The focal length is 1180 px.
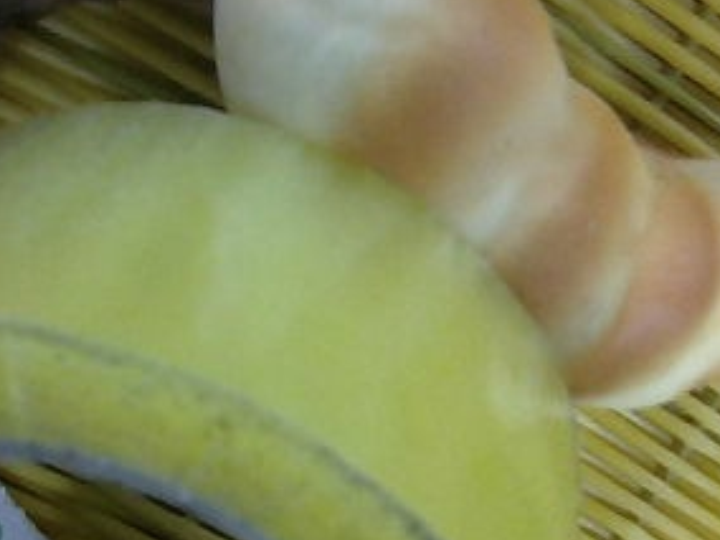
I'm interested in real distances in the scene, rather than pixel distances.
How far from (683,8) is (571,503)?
0.315ft

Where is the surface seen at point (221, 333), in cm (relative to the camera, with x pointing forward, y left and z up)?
(11.3, 1.3, -0.6)

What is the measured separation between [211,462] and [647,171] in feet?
0.28

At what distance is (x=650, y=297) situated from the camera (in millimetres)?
163

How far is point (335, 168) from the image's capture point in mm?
142

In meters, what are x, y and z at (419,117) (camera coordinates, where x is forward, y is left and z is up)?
(0.143, -0.007, 0.018)

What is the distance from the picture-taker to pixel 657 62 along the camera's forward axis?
0.665 feet

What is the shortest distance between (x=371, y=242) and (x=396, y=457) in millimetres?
30

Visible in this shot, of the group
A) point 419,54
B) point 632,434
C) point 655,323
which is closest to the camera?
point 419,54

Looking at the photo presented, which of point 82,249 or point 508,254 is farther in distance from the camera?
point 508,254

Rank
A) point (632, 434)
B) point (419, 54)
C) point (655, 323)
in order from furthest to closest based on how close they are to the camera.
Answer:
point (632, 434), point (655, 323), point (419, 54)

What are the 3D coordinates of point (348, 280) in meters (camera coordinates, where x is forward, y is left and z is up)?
(0.128, 0.001, -0.001)

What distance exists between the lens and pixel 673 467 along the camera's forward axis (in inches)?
8.50

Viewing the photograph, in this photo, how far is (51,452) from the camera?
0.11 metres

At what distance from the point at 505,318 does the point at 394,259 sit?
0.062 feet

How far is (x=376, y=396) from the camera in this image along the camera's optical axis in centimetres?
11.8

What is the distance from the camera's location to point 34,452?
4.50 inches

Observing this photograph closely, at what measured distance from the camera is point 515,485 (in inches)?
5.02

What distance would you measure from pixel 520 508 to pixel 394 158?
0.04m

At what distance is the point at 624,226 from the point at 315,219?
48mm

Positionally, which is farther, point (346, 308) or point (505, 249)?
point (505, 249)

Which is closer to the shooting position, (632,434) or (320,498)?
(320,498)

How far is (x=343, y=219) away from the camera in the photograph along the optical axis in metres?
0.14
